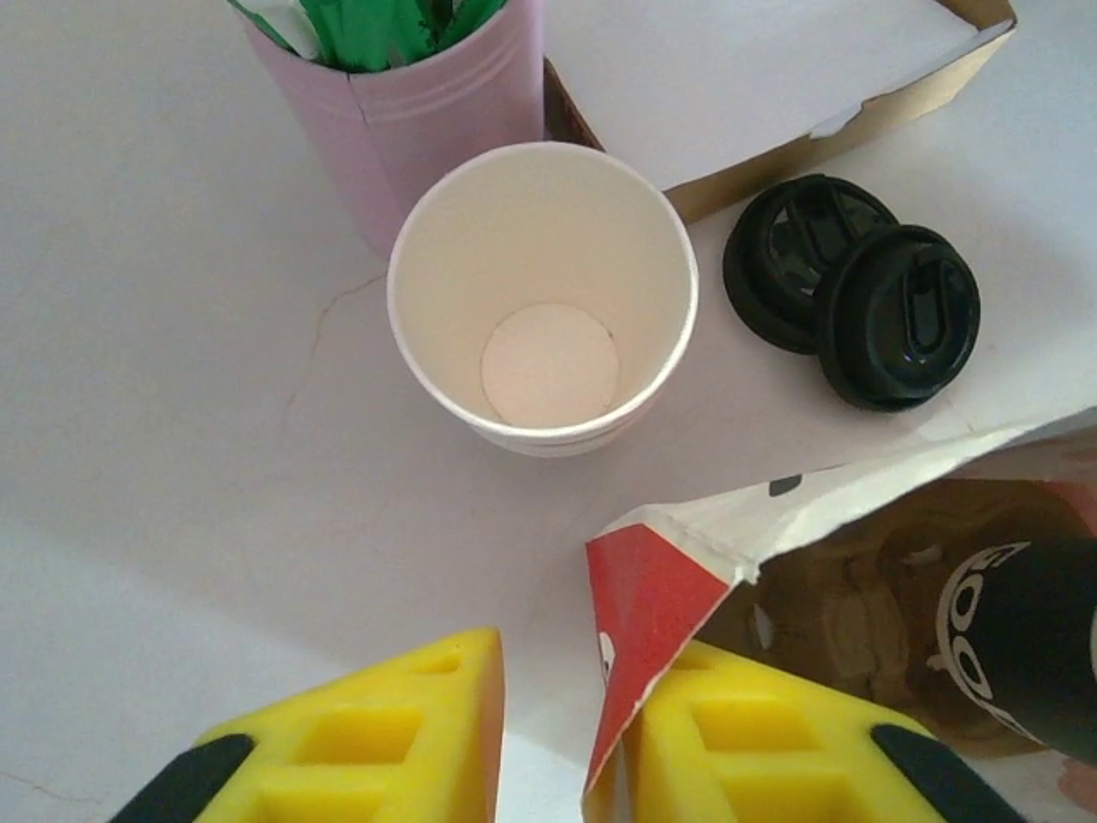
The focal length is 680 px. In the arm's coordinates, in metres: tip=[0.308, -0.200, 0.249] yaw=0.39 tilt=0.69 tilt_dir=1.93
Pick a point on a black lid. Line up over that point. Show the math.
Black lid: pixel (897, 309)
Going straight down, the gripper lands at: (550, 600)
Offset right in the image ≈ 0.157 m
Offset up in the image ≈ 0.126 m
Image right, in the arm's axes = (cos(yaw), sin(yaw)) = (cos(0.39), sin(0.39)) = (0.925, 0.380)
Image up, in the arm's axes = (-sin(yaw), cos(yaw)) = (-0.380, 0.925)
Move = offset right × image right + offset up × image up = 0.157 × (0.925, 0.380) + 0.126 × (-0.380, 0.925) = (0.097, 0.176) m
New position = tip + move = (0.308, -0.200) + (0.097, 0.176) = (0.405, -0.024) m
Length of the move = √(0.097² + 0.176²) = 0.201 m
Lined up already (within 0.02 m)? 0.201 ≥ 0.02, so no
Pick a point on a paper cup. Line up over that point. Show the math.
Paper cup: pixel (542, 273)
Going straight down, the gripper lands at: (550, 600)
Offset right in the image ≈ -0.003 m
Offset up in the image ≈ 0.128 m
Image right, in the arm's axes = (cos(yaw), sin(yaw)) = (cos(0.39), sin(0.39)) = (0.925, 0.380)
Image up, in the arm's axes = (-sin(yaw), cos(yaw)) = (-0.380, 0.925)
Move = offset right × image right + offset up × image up = -0.003 × (0.925, 0.380) + 0.128 × (-0.380, 0.925) = (-0.051, 0.117) m
New position = tip + move = (0.308, -0.200) + (-0.051, 0.117) = (0.257, -0.083) m
Length of the move = √((-0.051)² + 0.117²) = 0.128 m
Lined up already (within 0.02 m)? 0.128 ≥ 0.02, so no
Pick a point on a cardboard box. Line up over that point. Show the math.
Cardboard box: pixel (931, 86)
Going straight down, the gripper lands at: (550, 600)
Offset right in the image ≈ 0.193 m
Offset up in the image ≈ 0.247 m
Image right, in the arm's axes = (cos(yaw), sin(yaw)) = (cos(0.39), sin(0.39)) = (0.925, 0.380)
Image up, in the arm's axes = (-sin(yaw), cos(yaw)) = (-0.380, 0.925)
Move = offset right × image right + offset up × image up = 0.193 × (0.925, 0.380) + 0.247 × (-0.380, 0.925) = (0.085, 0.302) m
New position = tip + move = (0.308, -0.200) + (0.085, 0.302) = (0.393, 0.102) m
Length of the move = √(0.085² + 0.302²) = 0.314 m
Lined up already (within 0.02 m)? 0.314 ≥ 0.02, so no
